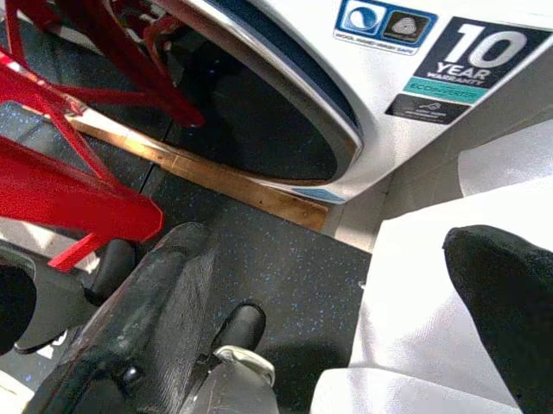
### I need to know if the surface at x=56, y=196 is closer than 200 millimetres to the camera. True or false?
false

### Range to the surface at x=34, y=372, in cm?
That's 64.9 centimetres.

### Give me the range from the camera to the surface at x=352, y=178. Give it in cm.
The surface at x=352, y=178 sits about 47.1 centimetres away.

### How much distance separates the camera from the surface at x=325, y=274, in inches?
The camera is 25.8 inches from the surface at x=325, y=274.

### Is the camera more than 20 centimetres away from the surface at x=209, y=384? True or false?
true

